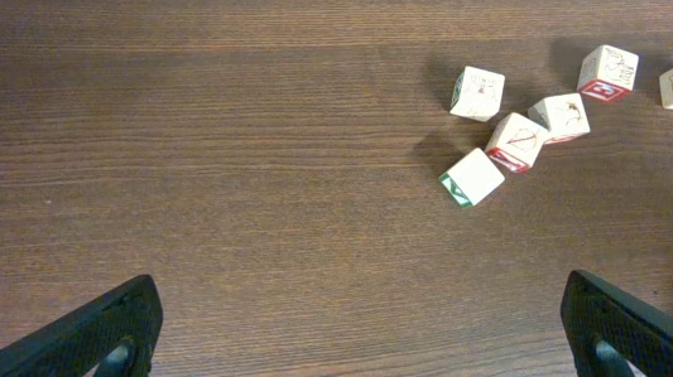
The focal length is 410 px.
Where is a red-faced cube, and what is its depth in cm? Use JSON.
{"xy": [606, 81], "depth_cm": 31.1}
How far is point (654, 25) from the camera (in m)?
0.360
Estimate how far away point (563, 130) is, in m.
0.301
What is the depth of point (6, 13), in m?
0.339
